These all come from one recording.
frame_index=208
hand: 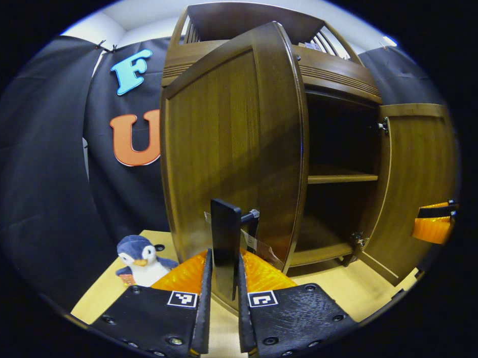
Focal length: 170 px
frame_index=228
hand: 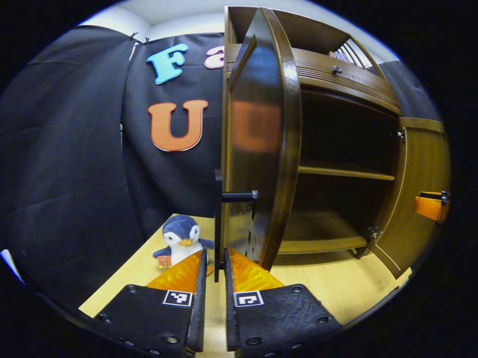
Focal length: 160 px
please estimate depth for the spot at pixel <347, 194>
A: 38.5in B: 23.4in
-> B
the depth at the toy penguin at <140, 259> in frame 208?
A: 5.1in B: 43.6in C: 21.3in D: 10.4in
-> D
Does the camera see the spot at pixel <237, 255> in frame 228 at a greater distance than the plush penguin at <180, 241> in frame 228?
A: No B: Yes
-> A
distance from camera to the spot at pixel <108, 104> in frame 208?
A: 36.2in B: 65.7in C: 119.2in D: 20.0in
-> D
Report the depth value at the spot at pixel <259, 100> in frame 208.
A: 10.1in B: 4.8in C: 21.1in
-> B
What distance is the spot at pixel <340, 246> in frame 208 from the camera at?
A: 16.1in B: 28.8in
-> A
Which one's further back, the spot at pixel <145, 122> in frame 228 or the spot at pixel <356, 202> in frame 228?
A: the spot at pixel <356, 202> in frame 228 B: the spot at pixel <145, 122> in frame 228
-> B
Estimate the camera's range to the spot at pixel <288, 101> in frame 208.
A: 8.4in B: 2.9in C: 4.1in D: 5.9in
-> C
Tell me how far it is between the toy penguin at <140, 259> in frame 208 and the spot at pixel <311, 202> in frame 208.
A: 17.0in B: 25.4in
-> B
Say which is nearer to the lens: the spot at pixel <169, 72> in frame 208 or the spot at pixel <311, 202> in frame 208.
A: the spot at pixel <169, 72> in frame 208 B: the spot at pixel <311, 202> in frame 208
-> A
